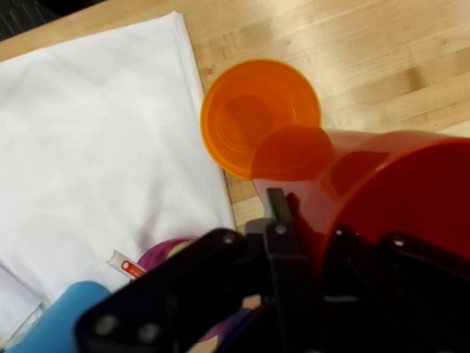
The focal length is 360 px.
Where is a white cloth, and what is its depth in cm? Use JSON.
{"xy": [59, 147], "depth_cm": 40.5}
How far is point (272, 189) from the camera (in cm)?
16.6
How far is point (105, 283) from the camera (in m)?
0.43
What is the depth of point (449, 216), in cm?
18.3
